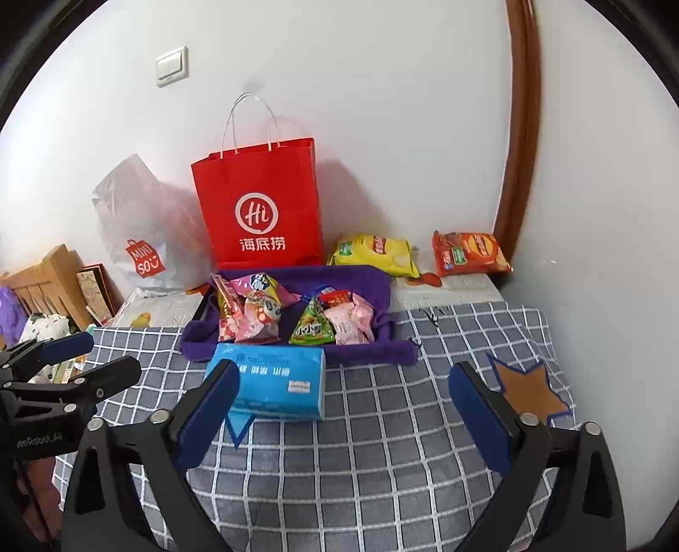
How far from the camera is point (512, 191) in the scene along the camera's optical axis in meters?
0.516

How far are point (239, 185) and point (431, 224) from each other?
1.462 feet

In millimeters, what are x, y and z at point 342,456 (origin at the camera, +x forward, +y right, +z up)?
(268, -3, -201)

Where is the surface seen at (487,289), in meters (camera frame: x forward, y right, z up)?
(0.514, 0.313, 0.000)

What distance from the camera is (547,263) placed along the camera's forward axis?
0.457m

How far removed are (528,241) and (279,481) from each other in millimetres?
687

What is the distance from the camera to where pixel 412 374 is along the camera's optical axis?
358 millimetres

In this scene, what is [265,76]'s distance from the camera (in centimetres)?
38.1

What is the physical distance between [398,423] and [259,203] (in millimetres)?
417

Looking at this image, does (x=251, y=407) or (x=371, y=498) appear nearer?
(x=371, y=498)

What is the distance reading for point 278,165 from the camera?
389 mm

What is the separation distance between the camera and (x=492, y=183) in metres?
0.540

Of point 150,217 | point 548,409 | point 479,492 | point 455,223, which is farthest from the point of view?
point 455,223

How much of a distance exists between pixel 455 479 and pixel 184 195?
0.745 meters

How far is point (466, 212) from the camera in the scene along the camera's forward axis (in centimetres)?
59.0

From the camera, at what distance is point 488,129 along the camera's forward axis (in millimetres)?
456

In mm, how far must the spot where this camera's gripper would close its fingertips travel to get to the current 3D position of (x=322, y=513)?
223

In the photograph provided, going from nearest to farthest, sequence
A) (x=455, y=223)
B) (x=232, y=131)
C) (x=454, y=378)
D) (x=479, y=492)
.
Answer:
(x=454, y=378)
(x=479, y=492)
(x=232, y=131)
(x=455, y=223)

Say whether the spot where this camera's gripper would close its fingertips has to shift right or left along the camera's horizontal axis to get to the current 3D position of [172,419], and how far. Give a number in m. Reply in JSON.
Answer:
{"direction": "left", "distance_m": 0.056}

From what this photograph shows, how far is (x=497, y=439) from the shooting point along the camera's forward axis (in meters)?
0.064

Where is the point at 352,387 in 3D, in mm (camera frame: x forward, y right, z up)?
(347, 11, -137)

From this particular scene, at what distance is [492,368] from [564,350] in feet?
0.759

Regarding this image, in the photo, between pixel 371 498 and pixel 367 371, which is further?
pixel 367 371

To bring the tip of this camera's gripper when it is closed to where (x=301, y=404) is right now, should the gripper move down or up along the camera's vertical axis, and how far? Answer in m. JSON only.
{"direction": "down", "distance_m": 0.093}

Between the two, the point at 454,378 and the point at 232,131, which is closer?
the point at 454,378

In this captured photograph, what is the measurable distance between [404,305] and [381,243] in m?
0.158

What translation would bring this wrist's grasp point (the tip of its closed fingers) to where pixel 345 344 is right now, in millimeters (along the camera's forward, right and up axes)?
(268, 0, -48)
